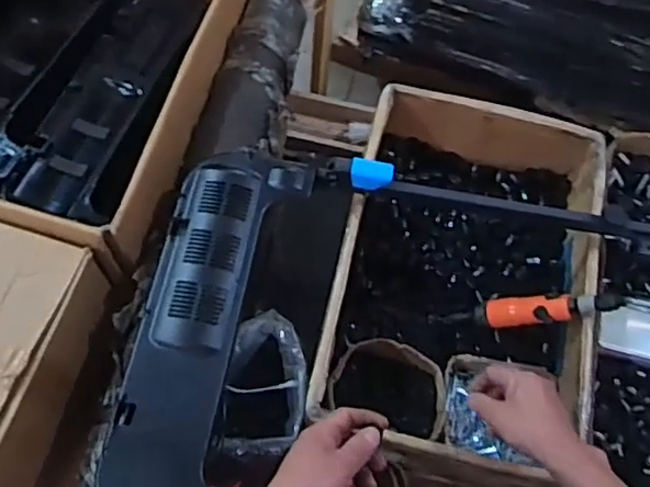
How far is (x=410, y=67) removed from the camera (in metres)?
1.94

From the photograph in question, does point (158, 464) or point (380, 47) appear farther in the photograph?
point (380, 47)

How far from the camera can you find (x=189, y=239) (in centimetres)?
82.2

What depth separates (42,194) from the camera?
0.93 meters

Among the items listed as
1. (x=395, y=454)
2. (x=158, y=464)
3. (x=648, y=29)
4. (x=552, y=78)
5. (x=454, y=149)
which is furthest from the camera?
(x=552, y=78)

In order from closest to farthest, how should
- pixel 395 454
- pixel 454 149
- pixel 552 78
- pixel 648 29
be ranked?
pixel 395 454
pixel 454 149
pixel 648 29
pixel 552 78

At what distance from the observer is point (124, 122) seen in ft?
3.31

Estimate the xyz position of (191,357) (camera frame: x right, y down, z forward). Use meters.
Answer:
(-0.160, 0.136, 0.783)

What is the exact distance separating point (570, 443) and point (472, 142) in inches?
21.05

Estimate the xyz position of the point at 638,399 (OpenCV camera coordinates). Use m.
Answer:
(0.446, 0.223, 0.931)

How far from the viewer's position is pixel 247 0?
101.2 centimetres

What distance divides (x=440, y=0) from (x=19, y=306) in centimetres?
134.1

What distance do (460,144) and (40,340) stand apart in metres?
0.69

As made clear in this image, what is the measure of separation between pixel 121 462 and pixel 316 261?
21.81 inches

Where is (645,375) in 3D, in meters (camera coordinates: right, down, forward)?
(0.461, 0.190, 0.941)

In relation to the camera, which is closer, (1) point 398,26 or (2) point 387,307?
(2) point 387,307

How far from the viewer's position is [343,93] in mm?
2053

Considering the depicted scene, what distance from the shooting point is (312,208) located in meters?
1.18

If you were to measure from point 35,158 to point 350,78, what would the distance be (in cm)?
125.4

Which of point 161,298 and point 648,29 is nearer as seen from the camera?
point 161,298

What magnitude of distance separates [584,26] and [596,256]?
1.01m

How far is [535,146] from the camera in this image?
106.0 cm

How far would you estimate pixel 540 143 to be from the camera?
41.66 inches
